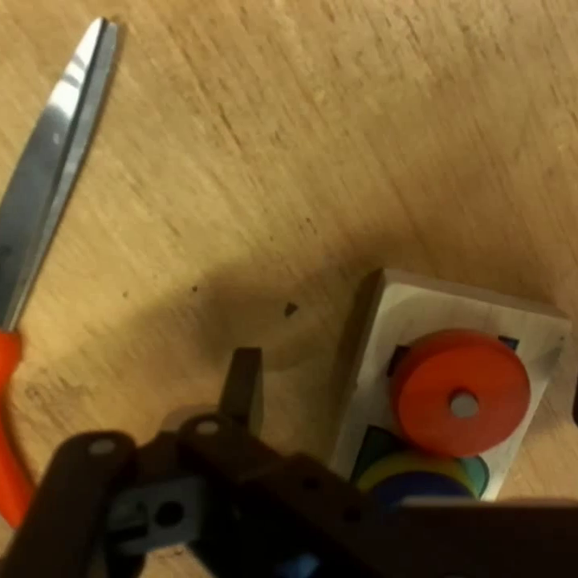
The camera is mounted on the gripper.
Tell me if the orange circle at <457, 362> is wider than 6 cm. Write 1 for yes and 0 for no.
=> 0
